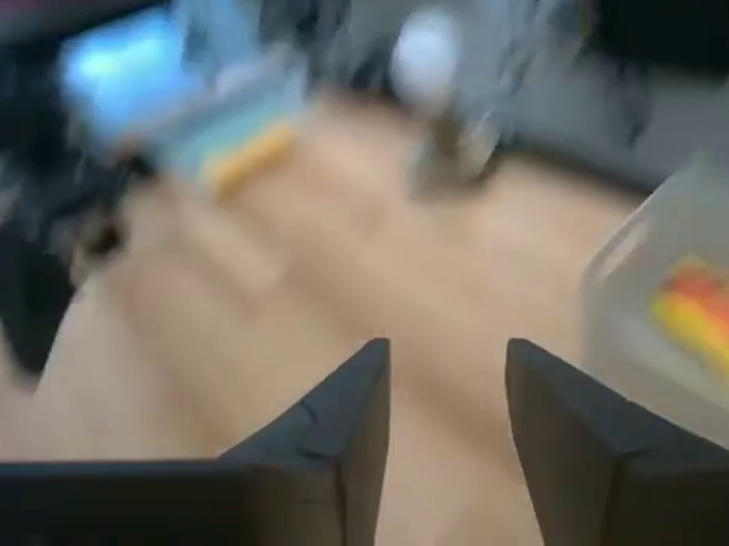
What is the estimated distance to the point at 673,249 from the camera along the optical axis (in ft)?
1.318

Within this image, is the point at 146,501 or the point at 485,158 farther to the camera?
the point at 485,158

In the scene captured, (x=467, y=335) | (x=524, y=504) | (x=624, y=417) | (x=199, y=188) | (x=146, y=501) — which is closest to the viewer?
(x=146, y=501)

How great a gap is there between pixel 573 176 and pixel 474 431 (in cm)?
30.0

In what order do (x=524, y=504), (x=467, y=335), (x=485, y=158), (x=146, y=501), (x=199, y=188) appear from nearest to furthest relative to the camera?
(x=146, y=501), (x=524, y=504), (x=467, y=335), (x=485, y=158), (x=199, y=188)

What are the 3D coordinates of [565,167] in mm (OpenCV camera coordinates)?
(214, -112, 506)

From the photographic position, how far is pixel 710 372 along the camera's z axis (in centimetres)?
30.9

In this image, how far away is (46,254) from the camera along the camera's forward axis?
29.7 cm

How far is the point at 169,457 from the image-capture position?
0.376 metres

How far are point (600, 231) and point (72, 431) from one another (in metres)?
0.480

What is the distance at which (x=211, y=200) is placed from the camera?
617 millimetres

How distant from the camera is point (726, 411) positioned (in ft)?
0.803

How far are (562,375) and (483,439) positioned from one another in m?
0.265

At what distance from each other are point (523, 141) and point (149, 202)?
46.9 centimetres

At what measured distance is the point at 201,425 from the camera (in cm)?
38.9

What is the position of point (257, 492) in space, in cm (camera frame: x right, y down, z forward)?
(-0.7, 1.5, 3.5)

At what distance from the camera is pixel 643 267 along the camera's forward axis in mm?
388

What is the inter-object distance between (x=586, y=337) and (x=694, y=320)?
0.266ft

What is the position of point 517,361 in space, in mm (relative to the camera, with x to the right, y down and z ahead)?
(30, 17, 94)

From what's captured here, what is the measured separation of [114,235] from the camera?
0.327 meters

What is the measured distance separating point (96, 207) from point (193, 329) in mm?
182

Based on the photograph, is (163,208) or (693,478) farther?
(163,208)

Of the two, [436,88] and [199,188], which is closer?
[436,88]
